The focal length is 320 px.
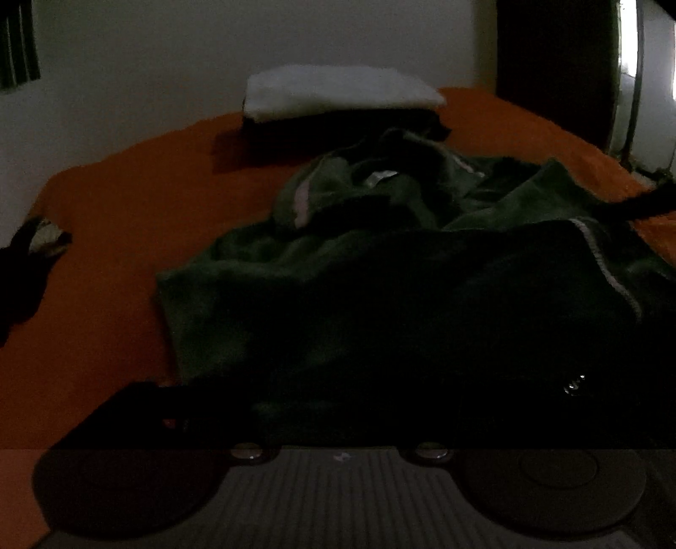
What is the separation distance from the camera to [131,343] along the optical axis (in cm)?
24.9

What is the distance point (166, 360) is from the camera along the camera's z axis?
0.234m

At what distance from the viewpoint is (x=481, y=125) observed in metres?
0.577

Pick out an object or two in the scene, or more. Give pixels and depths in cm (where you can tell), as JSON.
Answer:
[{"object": "dark green garment", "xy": [338, 295]}, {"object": "orange bed cover", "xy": [126, 210], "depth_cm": 44.1}]

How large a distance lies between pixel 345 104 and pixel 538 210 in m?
0.313

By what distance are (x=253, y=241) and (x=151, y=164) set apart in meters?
0.466

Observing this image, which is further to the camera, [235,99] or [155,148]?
[235,99]

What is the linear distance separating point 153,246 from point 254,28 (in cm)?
84.2

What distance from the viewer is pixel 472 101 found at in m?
0.718

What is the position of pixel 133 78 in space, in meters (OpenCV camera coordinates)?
(-0.654, -0.660, 0.658)

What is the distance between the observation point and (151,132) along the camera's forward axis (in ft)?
2.614

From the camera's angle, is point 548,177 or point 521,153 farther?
point 521,153

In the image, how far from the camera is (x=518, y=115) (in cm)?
63.3

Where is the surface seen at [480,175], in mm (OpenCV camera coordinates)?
(186, -151, 374)

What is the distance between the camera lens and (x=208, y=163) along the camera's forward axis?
515 millimetres

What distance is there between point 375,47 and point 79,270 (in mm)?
1119

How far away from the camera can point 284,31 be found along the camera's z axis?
2.460 ft

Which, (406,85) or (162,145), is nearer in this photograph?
(406,85)
